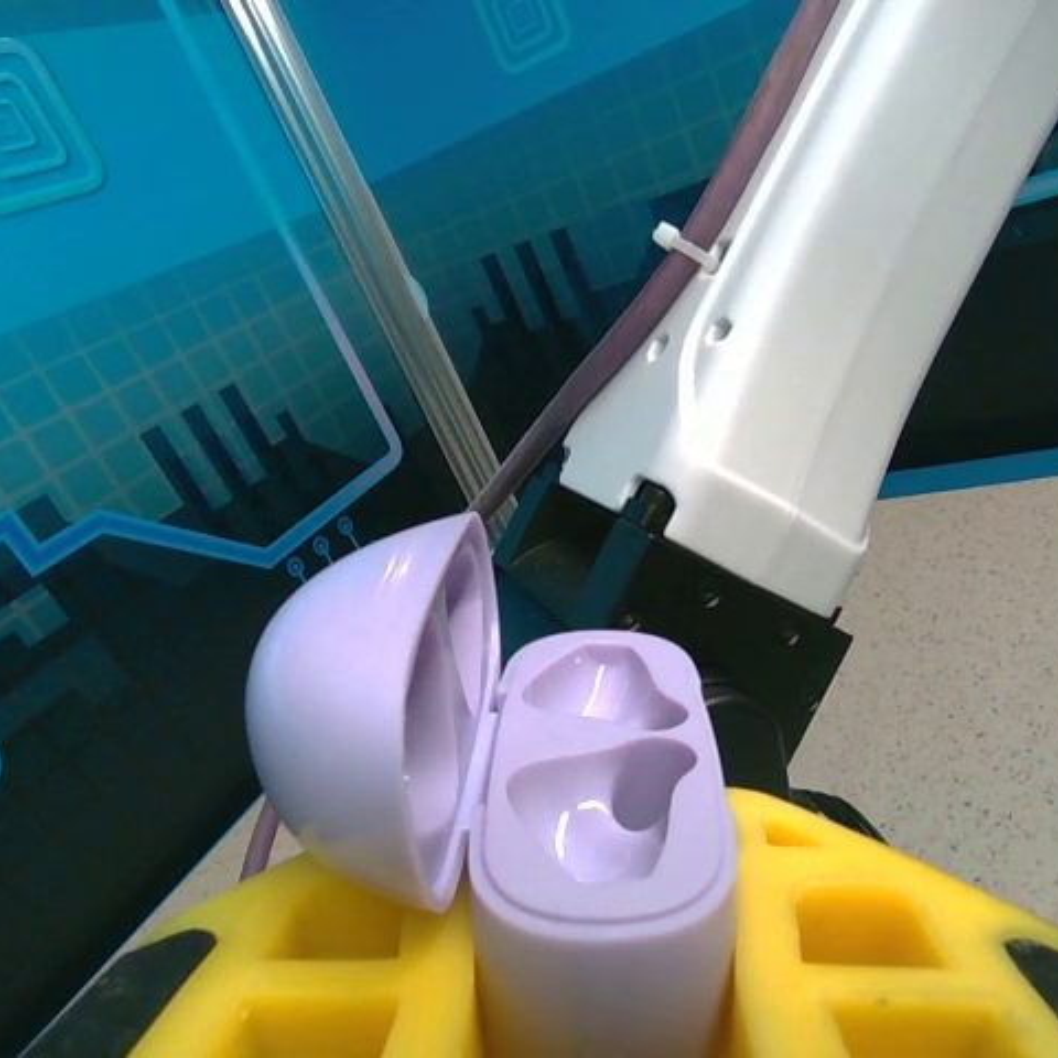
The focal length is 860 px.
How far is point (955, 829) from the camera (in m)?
0.426
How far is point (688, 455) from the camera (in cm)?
16.3
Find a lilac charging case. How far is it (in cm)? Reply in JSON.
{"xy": [558, 776], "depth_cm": 7.1}
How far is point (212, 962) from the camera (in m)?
0.059
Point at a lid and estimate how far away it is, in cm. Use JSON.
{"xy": [371, 677], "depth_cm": 5.8}
